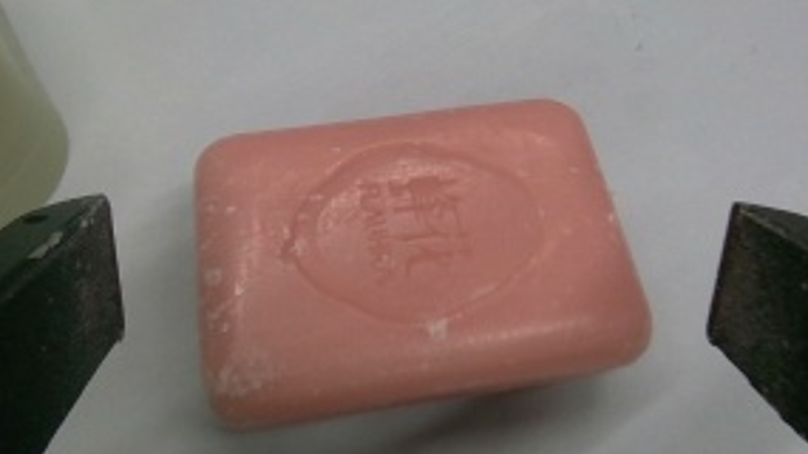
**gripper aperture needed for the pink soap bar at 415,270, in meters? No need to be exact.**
0.05 meters

